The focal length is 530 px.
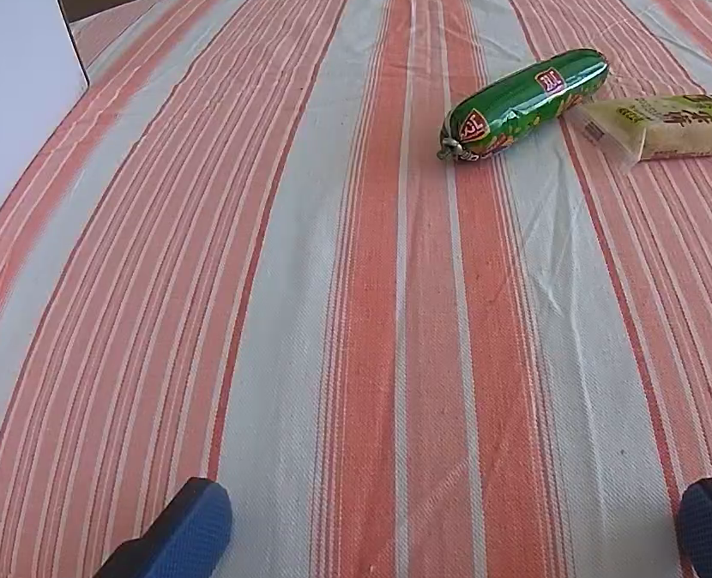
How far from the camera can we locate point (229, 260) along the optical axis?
0.560 ft

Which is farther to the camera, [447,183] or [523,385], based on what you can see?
[447,183]

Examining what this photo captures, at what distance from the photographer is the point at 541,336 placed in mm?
134

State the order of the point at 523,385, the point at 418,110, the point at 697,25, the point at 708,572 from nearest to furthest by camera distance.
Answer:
the point at 708,572, the point at 523,385, the point at 418,110, the point at 697,25

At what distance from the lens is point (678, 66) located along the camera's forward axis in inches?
9.05

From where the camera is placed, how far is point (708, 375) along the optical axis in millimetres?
117

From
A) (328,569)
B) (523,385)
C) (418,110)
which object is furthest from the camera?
(418,110)

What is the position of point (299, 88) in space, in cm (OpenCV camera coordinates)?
(-3.0, -9.7, 24.3)

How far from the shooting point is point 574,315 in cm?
13.7

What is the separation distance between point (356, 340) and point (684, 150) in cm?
14.5

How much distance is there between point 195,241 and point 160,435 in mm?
73

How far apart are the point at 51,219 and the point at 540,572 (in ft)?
0.756

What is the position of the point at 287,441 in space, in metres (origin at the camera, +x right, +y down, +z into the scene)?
(-0.017, 0.037, 0.126)

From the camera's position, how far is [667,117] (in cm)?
16.9

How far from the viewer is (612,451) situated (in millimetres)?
109

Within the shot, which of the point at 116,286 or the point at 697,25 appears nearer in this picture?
the point at 116,286

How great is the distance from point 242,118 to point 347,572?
7.72 inches

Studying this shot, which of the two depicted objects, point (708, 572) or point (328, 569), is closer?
point (708, 572)

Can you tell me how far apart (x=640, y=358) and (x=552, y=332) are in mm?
25

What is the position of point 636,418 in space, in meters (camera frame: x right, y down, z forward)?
(0.068, 0.031, 0.114)

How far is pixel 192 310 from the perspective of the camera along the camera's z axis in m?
0.159

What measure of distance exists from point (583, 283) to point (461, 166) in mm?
66

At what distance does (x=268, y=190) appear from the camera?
19.2 cm
